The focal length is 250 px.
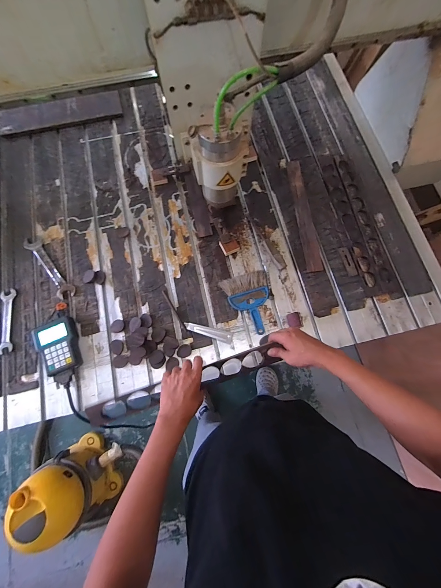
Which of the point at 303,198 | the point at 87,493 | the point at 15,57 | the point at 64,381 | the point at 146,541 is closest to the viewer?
the point at 146,541

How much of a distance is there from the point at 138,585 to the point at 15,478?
1.495m

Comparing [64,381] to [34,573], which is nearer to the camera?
[64,381]

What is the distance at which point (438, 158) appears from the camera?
84.5cm

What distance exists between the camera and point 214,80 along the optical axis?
0.512 m

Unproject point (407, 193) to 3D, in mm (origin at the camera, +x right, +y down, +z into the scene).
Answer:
(1299, -699, 1726)

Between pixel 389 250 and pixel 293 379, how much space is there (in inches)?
34.34

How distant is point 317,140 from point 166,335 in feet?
2.900

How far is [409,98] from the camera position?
0.771 metres

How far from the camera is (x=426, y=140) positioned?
0.824 meters

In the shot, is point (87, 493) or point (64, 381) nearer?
point (64, 381)

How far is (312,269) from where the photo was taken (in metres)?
0.786

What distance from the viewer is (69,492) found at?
1.015 metres

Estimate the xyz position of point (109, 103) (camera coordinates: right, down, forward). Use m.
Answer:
(-0.431, -0.739, 0.966)

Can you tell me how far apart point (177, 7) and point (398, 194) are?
32.58 inches

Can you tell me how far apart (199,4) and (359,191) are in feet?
2.355

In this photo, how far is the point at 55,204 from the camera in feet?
2.807

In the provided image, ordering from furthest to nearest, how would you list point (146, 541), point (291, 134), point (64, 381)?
point (291, 134), point (64, 381), point (146, 541)

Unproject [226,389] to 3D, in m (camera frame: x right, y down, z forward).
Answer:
(0.034, 0.530, 1.389)

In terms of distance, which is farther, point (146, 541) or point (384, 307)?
point (384, 307)

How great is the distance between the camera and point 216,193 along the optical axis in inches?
28.30

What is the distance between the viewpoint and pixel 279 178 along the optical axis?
2.881ft

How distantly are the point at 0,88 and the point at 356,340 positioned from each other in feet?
3.502
